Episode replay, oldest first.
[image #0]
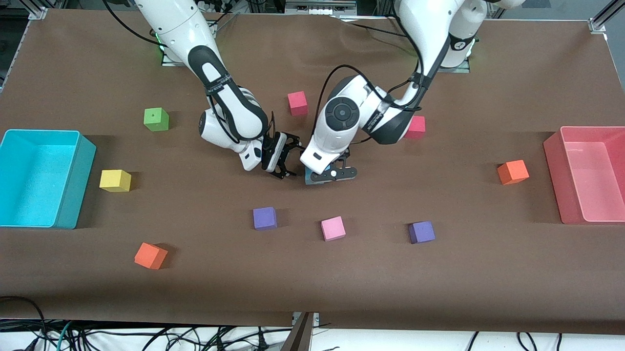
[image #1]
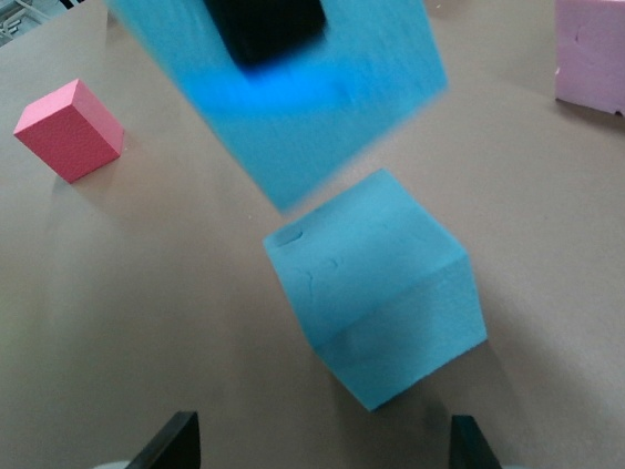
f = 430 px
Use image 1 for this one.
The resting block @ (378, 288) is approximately 5.9 cm in width.
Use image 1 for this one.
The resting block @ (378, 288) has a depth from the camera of 14.0 cm.
